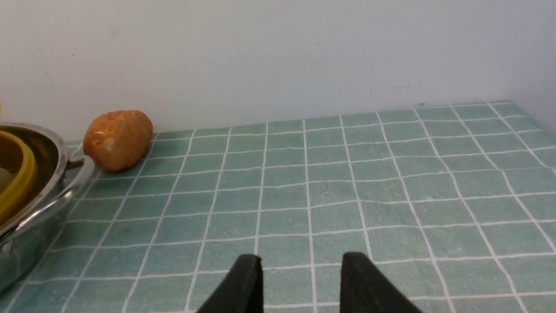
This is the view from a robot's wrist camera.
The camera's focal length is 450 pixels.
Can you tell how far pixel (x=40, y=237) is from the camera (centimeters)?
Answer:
Approx. 38.6 cm.
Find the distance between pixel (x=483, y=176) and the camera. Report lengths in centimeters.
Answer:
Approx. 44.0 cm.
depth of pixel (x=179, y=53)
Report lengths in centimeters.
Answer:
Approx. 55.7 cm.
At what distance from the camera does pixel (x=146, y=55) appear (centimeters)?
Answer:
Approx. 56.0 cm.
